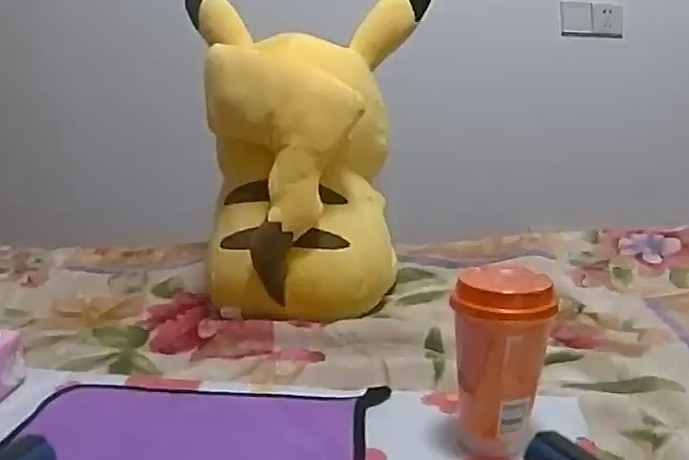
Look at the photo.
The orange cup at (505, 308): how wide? 6.6 cm
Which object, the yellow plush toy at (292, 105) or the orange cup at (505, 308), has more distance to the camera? the yellow plush toy
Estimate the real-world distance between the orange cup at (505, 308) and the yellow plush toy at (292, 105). 40.3 cm
